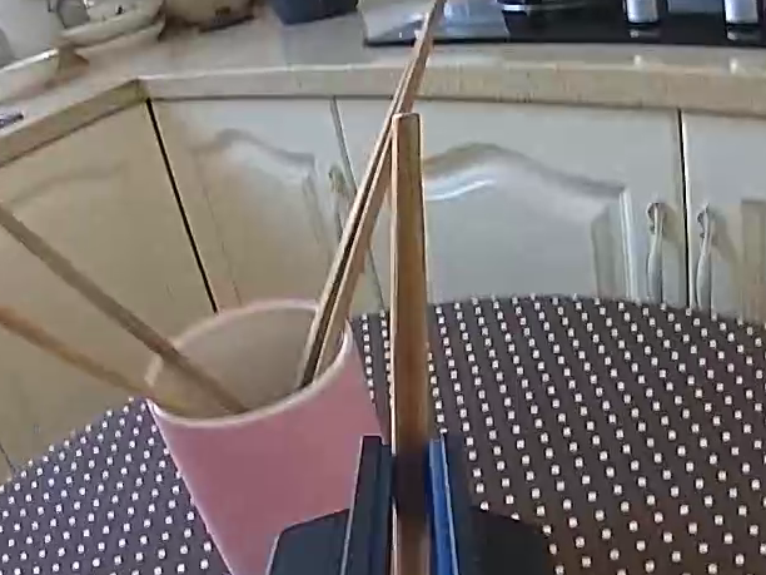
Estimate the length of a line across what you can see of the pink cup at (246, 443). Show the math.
Physical size ≈ 7.5 cm
Opposite edges: (181, 475), (367, 387)
Size in the image = √((367 − 181)² + (475 − 387)²) = 206 px
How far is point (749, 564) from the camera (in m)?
0.27
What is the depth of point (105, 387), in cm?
112.7
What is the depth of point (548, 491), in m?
0.34
